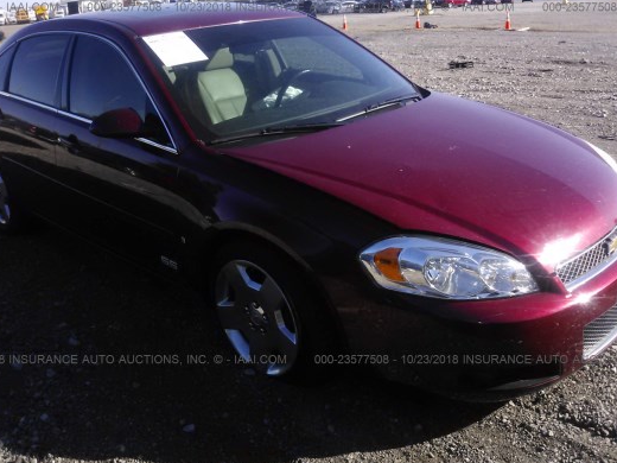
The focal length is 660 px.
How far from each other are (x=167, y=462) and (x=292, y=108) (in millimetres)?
1851

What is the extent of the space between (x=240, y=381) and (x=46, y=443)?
2.92 ft

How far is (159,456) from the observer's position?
108 inches

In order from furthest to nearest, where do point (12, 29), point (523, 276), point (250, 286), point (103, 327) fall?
point (12, 29)
point (103, 327)
point (250, 286)
point (523, 276)

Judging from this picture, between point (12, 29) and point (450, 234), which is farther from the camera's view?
point (12, 29)

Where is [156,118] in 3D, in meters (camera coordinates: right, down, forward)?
(-0.76, -0.57, 3.28)

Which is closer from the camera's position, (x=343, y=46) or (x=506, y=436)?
(x=506, y=436)

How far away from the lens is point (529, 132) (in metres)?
3.52

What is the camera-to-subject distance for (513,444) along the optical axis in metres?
2.71

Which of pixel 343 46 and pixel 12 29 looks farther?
pixel 12 29

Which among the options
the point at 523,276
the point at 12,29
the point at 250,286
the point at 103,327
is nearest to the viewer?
the point at 523,276

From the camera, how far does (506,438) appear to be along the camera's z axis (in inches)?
108

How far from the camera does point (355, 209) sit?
2626 mm

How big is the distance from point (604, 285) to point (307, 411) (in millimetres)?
1367

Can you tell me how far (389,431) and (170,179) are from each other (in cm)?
155

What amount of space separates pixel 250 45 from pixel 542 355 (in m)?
2.38

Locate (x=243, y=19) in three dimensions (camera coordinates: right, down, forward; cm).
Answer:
(-40, -130, 400)

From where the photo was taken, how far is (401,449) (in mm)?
2718

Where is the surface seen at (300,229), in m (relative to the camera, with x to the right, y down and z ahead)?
(-0.03, -0.01, 2.69)

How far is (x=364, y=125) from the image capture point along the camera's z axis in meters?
3.38

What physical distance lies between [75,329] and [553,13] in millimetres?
41756

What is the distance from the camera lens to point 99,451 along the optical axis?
2779 mm

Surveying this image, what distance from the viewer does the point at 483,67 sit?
536 inches
